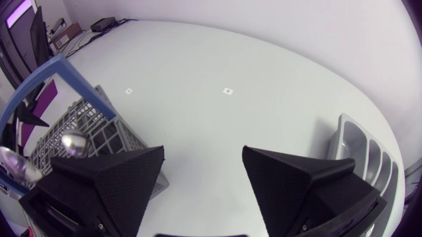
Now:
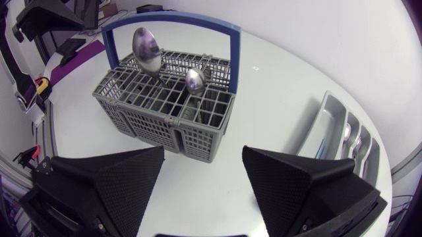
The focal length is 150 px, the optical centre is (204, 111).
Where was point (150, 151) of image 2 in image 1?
on the gripper
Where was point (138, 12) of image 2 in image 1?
[93, 31]
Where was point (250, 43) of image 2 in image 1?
[219, 43]
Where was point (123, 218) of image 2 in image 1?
on the gripper
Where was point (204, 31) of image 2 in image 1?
[156, 40]
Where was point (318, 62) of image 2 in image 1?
[315, 52]
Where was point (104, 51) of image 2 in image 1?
[55, 98]
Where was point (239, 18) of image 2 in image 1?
[200, 10]
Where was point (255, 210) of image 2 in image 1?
out of view
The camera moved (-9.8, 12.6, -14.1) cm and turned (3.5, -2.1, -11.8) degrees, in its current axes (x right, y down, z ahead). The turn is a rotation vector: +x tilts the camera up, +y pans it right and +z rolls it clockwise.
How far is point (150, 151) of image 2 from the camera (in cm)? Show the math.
Same point in image 1: it moves with the camera, so can't triangulate
Depth ≈ 8.6 cm
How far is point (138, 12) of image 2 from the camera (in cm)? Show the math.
Same point in image 1: (93, 31)
Lens distortion: too large to triangulate
Depth ≈ 93.2 cm
